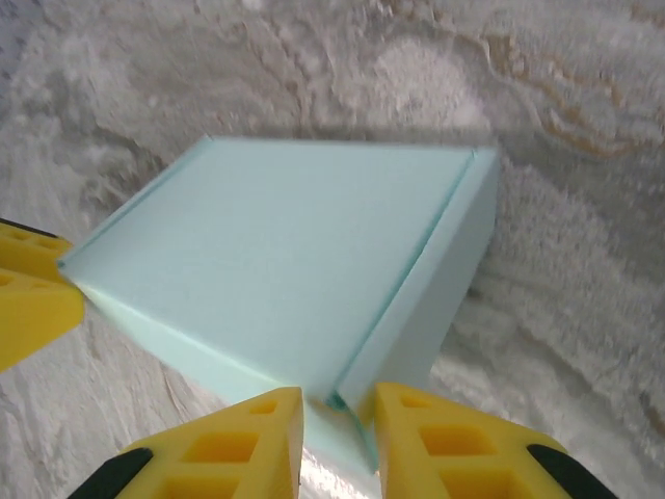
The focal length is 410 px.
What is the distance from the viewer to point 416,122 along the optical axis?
197mm

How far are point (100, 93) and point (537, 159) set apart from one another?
399mm

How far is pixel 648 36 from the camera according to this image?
0.499ft

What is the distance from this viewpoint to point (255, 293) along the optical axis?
12.4 centimetres

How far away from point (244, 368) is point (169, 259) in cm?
6.3

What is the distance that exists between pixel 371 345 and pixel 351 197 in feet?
0.19

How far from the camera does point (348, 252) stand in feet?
0.41

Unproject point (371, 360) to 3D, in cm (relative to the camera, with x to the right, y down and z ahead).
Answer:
(0.9, 2.7, 10.0)

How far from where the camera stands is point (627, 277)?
0.456 feet

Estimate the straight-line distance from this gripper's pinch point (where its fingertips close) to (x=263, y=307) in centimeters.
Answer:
3.9

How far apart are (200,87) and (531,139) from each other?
0.780 ft

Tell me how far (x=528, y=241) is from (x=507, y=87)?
70mm

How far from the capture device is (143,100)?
0.34 m

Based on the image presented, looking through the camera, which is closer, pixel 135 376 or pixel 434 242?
pixel 434 242

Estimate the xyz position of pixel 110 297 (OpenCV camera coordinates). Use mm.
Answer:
(-81, 17, 147)

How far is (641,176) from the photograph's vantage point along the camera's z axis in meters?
0.14

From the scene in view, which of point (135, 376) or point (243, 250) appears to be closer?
point (243, 250)

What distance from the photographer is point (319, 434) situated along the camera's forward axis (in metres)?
0.11

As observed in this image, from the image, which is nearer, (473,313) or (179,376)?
(473,313)

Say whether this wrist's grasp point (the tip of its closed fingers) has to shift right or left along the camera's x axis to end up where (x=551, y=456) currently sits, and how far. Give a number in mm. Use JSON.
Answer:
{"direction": "right", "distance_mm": 32}

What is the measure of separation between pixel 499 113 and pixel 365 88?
75 millimetres

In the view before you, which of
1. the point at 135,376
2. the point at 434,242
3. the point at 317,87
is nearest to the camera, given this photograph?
the point at 434,242

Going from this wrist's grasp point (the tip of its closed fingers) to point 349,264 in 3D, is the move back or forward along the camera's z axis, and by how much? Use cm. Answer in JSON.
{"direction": "forward", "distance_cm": 2.7}

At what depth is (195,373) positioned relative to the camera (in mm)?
159

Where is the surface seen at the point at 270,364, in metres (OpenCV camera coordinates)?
(-0.016, 0.030, 0.105)

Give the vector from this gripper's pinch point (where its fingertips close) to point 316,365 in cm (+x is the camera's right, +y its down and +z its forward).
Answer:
(-0.5, -0.7, 0.8)

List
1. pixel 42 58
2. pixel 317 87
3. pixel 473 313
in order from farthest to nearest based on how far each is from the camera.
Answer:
pixel 42 58 > pixel 317 87 > pixel 473 313
